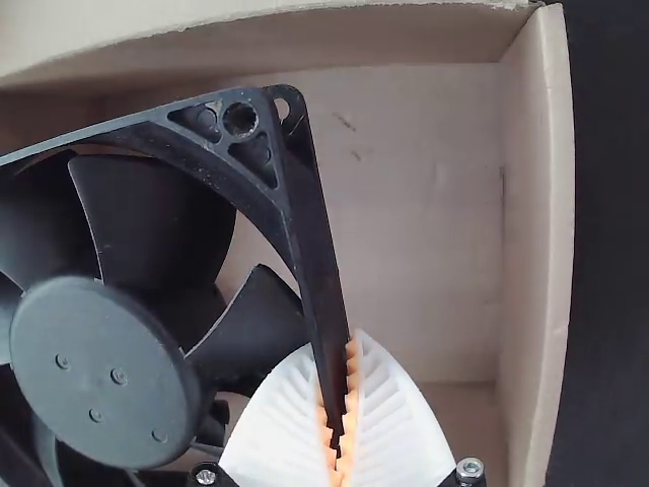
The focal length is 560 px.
At what distance from the camera does point <85, 329> appear? Roughly is fine. Reply in plain English.

The camera is 0.12 m from point <85, 329>.

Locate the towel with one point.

I can't find the towel in this picture.

Give an estimate of the distance between point <514, 150> and the cardboard box seen at <426, 203>. Roughly is fine. Reply in plain English.

Close to 0.05 m.

distance camera point <340, 368>
Roughly is fine. Reply in plain English.

Looks like 0.13 m.

Point to the cooling fan.

<113, 336>

